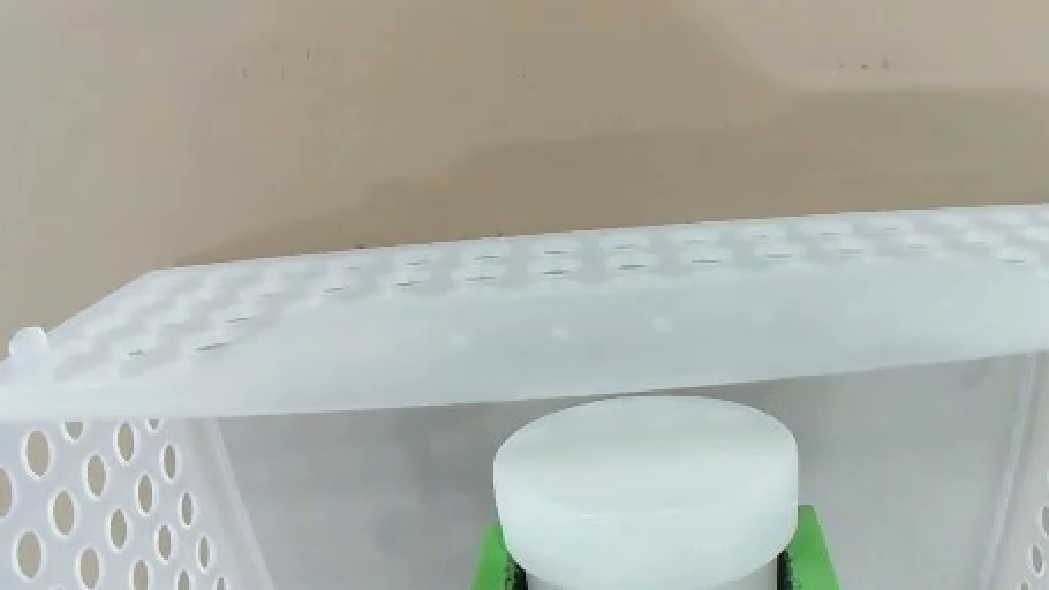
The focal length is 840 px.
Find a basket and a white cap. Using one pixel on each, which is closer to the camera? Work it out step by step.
Basket: pixel (210, 489), depth ≈ 16.8 cm
White cap: pixel (635, 494), depth ≈ 12.3 cm
Depths: 12.3 < 16.8
Answer: white cap
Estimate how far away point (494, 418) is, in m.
0.169
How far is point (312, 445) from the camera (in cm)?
16.9
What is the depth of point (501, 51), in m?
0.141
